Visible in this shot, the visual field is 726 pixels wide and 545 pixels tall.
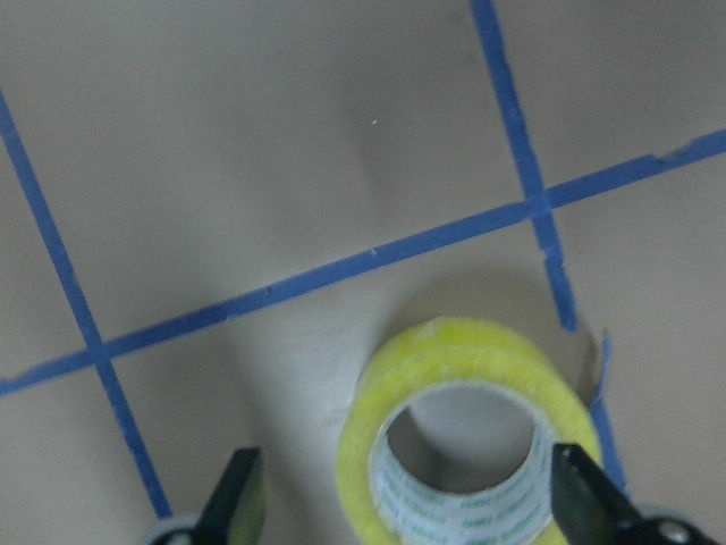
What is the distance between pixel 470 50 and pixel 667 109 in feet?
0.295

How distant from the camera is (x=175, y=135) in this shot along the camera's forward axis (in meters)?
0.258

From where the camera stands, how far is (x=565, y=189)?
0.240m

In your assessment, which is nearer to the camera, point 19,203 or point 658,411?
point 658,411

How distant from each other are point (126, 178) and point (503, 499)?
0.806ft

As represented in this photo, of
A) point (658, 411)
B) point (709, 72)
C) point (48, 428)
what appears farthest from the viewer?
point (48, 428)

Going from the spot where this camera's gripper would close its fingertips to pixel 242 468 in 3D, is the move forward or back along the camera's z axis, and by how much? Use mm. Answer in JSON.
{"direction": "back", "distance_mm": 23}

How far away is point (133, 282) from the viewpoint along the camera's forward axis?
0.273m

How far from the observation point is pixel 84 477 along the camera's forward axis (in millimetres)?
296

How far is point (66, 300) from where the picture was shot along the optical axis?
0.279 meters

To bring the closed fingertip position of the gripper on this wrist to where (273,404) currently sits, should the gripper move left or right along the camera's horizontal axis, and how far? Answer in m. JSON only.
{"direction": "left", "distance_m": 0.059}

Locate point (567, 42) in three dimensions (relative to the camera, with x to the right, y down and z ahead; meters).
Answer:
(0.089, -0.101, 0.230)

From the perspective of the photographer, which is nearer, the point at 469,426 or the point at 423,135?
the point at 423,135

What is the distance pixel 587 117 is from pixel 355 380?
165 mm

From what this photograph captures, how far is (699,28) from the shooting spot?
0.223 meters

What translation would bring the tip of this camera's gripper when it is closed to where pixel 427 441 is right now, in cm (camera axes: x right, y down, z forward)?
(2.0, 2.8, 10.9)

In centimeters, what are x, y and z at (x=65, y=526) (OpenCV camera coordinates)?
(-17.3, 14.6, 30.3)

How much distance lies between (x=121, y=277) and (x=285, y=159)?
0.350 ft

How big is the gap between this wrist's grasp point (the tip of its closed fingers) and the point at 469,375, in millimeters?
61

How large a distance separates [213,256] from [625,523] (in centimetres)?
21.2

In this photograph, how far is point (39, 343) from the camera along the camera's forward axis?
0.937ft

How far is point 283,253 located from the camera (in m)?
0.261

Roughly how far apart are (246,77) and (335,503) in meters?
0.221

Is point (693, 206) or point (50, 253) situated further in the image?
point (50, 253)

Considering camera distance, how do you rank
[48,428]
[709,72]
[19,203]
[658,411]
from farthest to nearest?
[48,428]
[19,203]
[658,411]
[709,72]

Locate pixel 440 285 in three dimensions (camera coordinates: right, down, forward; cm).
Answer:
(3.7, 0.5, 25.5)

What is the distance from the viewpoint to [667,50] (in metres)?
0.226
